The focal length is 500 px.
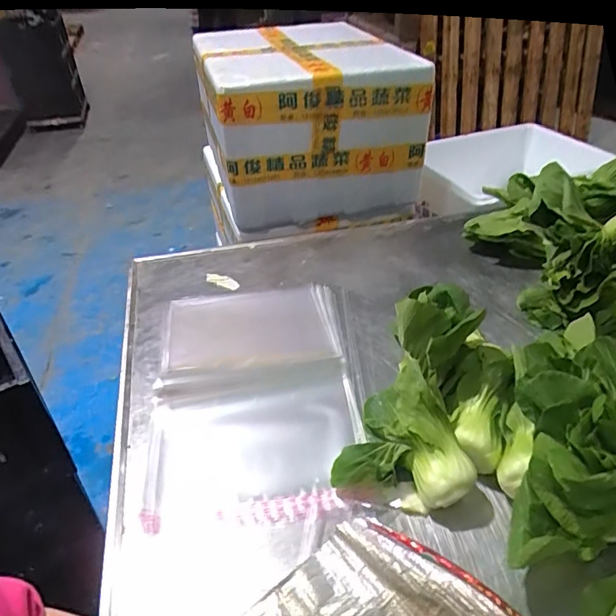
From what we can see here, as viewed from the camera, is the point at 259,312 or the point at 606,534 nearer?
the point at 606,534

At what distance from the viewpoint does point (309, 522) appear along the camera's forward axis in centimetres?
49.9

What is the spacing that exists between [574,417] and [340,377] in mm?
279

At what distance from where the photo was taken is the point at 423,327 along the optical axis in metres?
0.58

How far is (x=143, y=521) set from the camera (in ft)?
1.65

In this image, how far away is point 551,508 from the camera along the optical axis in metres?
0.43

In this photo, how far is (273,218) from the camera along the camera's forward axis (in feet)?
3.56

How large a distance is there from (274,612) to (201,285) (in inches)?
20.39

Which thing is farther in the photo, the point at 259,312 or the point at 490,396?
the point at 259,312

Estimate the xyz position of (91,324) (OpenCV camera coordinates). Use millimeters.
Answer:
(-855, 65, 1966)

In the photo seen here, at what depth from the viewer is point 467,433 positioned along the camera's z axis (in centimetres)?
52.7

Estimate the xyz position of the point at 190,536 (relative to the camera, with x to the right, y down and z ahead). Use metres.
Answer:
(-0.119, 0.230, 0.501)

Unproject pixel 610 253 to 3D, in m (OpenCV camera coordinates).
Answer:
(0.416, -0.075, 0.683)

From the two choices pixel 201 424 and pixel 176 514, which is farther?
pixel 201 424

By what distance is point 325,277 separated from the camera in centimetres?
84.3

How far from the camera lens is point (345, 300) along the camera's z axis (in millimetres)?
796

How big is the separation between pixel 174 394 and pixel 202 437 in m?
0.07

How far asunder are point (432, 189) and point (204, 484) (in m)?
1.12

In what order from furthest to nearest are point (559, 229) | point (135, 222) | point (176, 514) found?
point (135, 222) → point (559, 229) → point (176, 514)

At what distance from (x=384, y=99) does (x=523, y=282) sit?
17.72 inches

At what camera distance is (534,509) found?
17.01 inches

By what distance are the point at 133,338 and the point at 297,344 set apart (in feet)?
0.81

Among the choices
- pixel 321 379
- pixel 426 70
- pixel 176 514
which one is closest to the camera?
pixel 176 514
